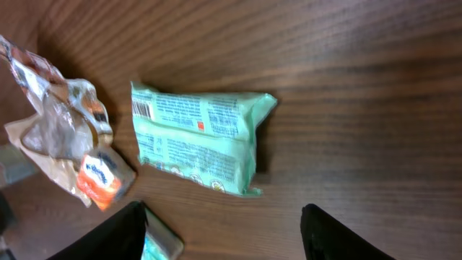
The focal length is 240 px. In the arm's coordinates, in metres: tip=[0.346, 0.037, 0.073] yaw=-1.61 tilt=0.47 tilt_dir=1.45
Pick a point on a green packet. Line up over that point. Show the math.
Green packet: pixel (195, 127)
Spot straight below the gripper: (284, 139)
Error right in the image ≈ -0.057 m
Error up in the image ≈ 0.006 m
Image right, in the arm's axes = (cos(yaw), sin(yaw)) = (cos(-1.61), sin(-1.61)) = (-0.039, -0.999)
Image up, in the arm's axes = (-sin(yaw), cos(yaw)) = (0.999, -0.039)
Move = error right * image right + error up * image up = -0.057 * (-0.039, -0.999) + 0.006 * (0.999, -0.039) = (0.008, 0.057) m
New position = tip + move = (0.346, 0.037) + (0.008, 0.057) = (0.354, 0.094) m
Length of the move = sqrt(0.008^2 + 0.057^2) = 0.058 m
Lined up to begin with (within 0.02 m)? 0.058 >= 0.02, so no
